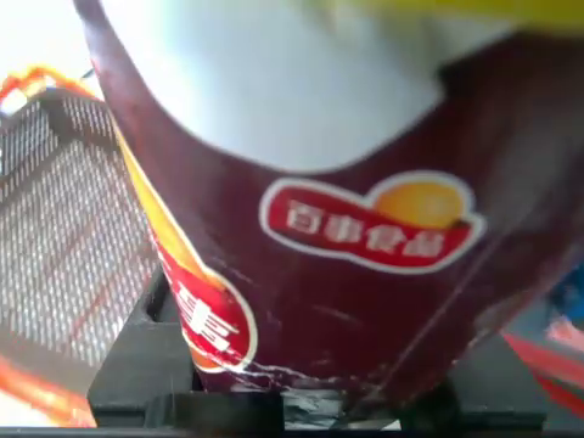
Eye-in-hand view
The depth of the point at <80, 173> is 56 cm.
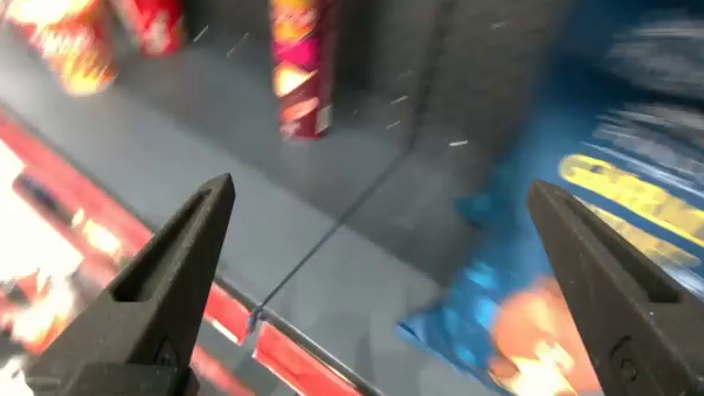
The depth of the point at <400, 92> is 47 cm.
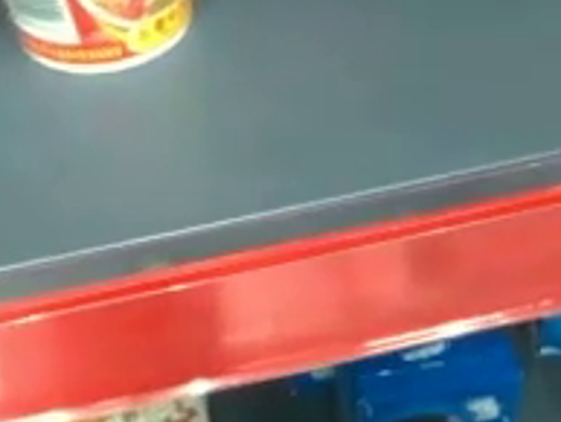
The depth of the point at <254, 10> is 36 cm.
